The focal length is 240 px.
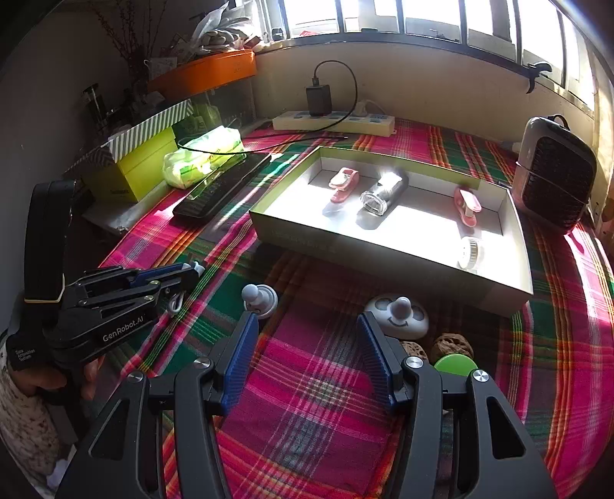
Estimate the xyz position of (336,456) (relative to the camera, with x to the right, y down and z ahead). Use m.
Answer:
(0.018, 0.116, 0.100)

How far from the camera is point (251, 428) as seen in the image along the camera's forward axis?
11.7cm

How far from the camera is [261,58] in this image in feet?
1.476

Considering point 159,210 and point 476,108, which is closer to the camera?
point 159,210

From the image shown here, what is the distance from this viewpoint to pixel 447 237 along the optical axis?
0.644 feet

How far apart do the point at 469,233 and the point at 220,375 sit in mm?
240

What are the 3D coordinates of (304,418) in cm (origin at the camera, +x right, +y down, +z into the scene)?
(-0.1, 9.8, 12.0)

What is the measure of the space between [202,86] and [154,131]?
0.511 ft

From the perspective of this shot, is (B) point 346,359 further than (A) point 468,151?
No

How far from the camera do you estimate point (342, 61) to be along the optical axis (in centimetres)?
40.1

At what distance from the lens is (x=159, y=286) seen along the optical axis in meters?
0.156

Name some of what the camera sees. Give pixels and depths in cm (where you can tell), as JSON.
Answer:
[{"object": "power strip", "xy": [334, 121], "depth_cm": 40.0}, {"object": "small white roll", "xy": [470, 251], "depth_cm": 15.3}, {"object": "yellow-green box", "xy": [138, 169], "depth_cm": 33.0}, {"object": "small heater", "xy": [556, 172]}]

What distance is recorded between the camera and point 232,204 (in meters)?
0.281

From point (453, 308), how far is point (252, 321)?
144 millimetres

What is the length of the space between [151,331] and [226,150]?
0.300m

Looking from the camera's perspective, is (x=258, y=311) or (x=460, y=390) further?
(x=258, y=311)

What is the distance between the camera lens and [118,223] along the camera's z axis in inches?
12.48

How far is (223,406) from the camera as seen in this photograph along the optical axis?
6.2cm
